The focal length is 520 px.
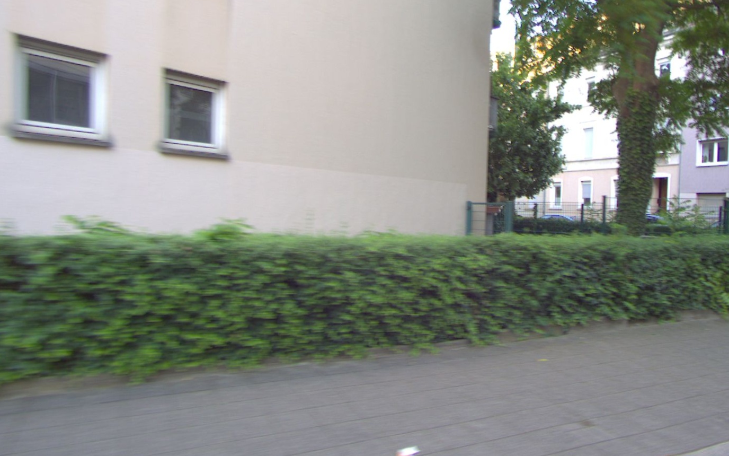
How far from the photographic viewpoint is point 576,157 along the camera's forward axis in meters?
35.4

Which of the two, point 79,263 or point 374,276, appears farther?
point 374,276

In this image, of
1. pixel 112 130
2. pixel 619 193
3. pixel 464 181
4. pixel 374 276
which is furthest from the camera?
pixel 464 181

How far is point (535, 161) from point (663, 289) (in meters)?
13.5

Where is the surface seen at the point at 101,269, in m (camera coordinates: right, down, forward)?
(-1.99, 0.30, 4.13)

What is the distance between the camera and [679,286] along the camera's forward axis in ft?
22.6

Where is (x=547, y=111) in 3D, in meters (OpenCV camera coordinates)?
(6.91, -4.22, 19.19)

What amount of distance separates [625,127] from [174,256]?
9309 millimetres

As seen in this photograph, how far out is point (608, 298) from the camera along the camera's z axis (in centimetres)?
637

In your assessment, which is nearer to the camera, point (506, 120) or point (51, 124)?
point (51, 124)

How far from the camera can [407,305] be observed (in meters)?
5.18

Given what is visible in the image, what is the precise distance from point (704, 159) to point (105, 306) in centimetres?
3202

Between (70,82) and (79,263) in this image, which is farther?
(70,82)

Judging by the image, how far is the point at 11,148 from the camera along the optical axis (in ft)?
19.5

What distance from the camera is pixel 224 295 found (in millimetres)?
4540

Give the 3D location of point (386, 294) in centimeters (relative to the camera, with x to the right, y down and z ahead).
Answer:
(22, 61, 503)

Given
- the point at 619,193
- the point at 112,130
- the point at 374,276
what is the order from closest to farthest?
the point at 374,276, the point at 112,130, the point at 619,193

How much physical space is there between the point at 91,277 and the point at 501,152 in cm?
1830

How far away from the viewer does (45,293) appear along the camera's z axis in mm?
4024

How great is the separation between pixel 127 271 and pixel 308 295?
144 cm

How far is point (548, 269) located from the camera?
5865 mm

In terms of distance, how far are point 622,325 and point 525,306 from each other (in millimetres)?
1698

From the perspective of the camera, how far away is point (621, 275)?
621 centimetres
